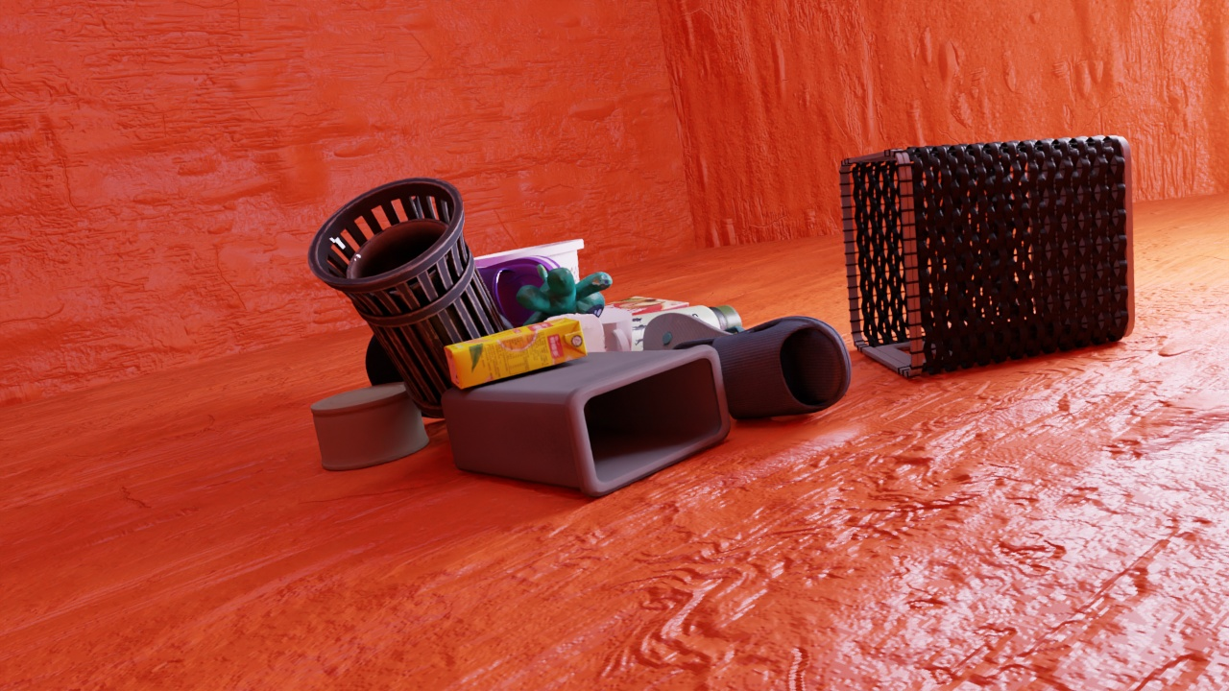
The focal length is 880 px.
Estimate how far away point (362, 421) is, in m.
1.02
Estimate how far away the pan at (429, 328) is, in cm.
107.4
